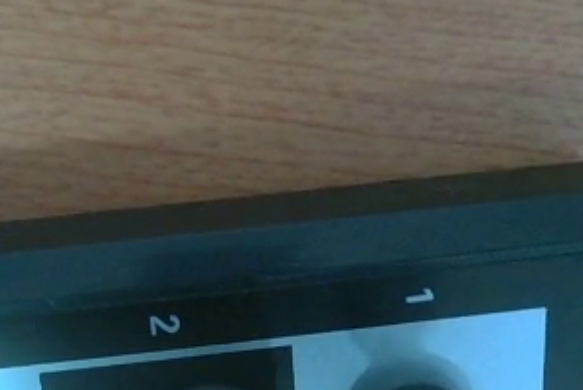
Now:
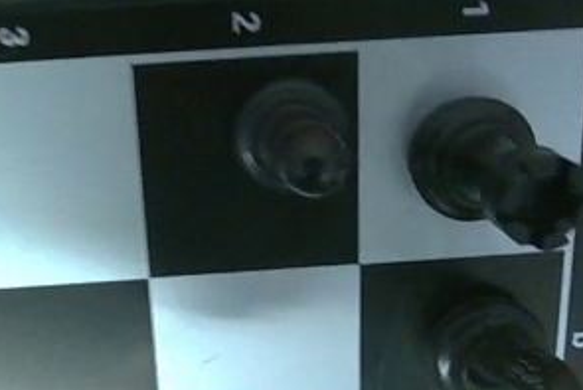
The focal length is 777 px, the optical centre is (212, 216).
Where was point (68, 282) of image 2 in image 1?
out of view
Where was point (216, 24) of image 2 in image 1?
[132, 328]
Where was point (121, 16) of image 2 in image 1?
[24, 326]
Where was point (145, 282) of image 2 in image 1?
out of view
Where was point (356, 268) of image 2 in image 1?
out of view
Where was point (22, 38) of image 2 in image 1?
out of view
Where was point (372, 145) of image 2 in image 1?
out of view
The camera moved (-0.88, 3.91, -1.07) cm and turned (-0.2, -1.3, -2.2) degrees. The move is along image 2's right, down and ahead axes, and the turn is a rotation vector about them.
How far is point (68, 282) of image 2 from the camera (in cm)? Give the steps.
Same point in image 1: out of view, so can't triangulate
Depth by eye ≈ 11.6 cm
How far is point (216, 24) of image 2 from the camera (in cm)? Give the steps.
Same point in image 1: (132, 328)
Lens distortion: small
Corrected for the turn = (132, 328) rotated by (0.2, 1.3, 2.2) degrees = (146, 322)
Shift in y = 322 − 24 = 298 px
Pixels from centre = 322 − 216 = 106 px
Depth = (focal length × move down − pixels from centre × move ahead) ÷ shift = (777 × 3.91 − 106 × (-1.07)) ÷ 298 = (3038.07 − (-113.42)) ÷ 298 = 3151.49 ÷ 298 = 10.6 cm
